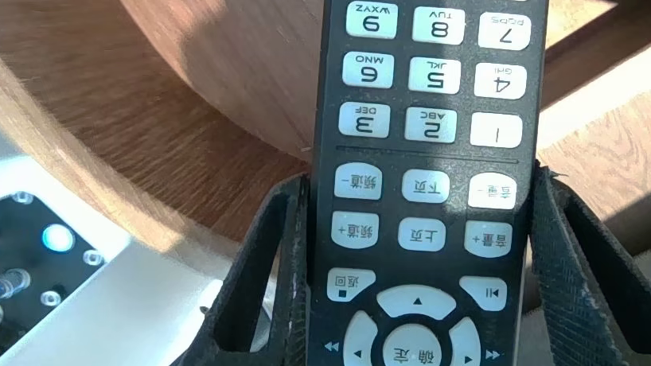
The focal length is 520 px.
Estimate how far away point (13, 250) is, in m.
0.327
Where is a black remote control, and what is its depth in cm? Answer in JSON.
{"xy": [430, 136], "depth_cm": 11.0}
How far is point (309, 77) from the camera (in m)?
0.271
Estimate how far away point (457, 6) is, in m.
0.108
